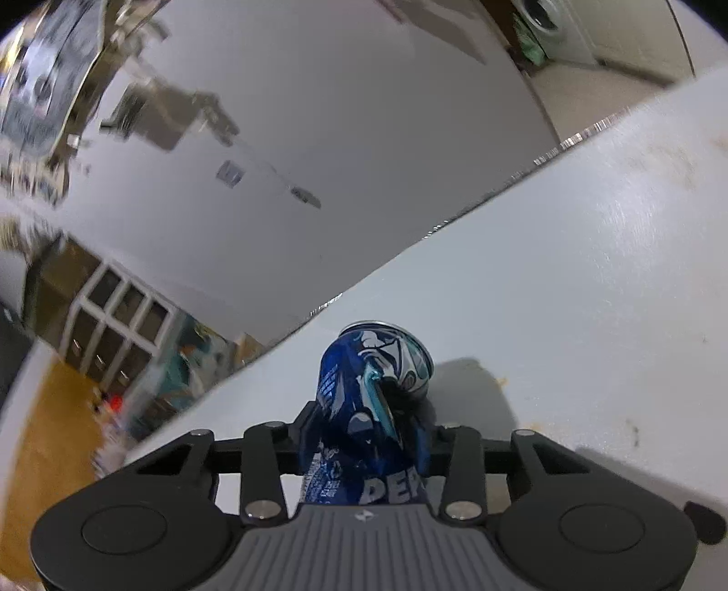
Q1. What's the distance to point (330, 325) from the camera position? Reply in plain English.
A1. Around 29.1cm.

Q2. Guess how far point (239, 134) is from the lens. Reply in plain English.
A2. Roughly 61.5cm.

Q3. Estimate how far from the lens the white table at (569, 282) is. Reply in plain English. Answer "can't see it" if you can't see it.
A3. 15.8cm or so.

